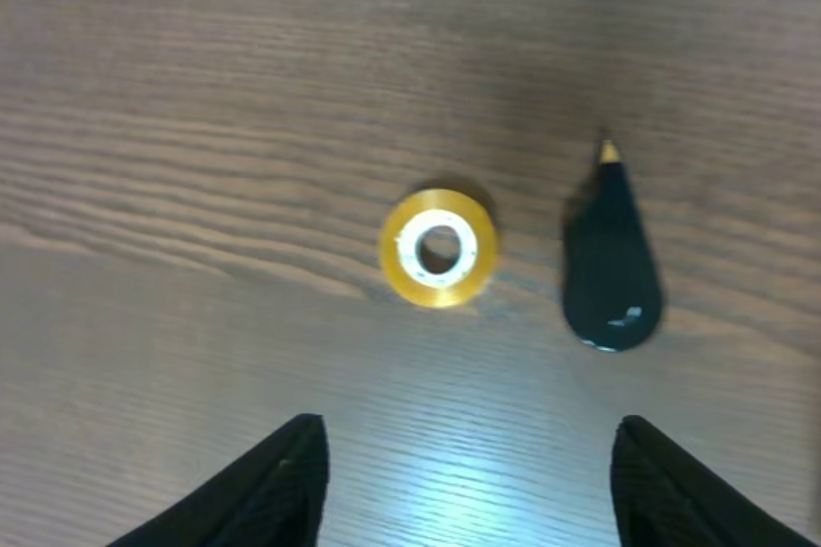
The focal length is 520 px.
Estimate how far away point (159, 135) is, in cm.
28.4
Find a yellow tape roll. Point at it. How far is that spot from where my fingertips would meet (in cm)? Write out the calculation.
Where the fingertips would meet: pixel (460, 444), depth ≈ 9.5 cm
Yellow tape roll: pixel (435, 207), depth ≈ 24.2 cm
Ahead = object depth - fingertip depth = 24.2 - 9.5 = 14.7 cm
Right of the fingertips ≈ -1.3 cm
Down from the fingertips ≈ -5.9 cm
Total distance = √(ahead² + right² + down²) = √(14.7² + (-1.3)² + (-5.9)²) = 15.9 cm
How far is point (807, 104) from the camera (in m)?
0.242
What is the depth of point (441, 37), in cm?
26.7
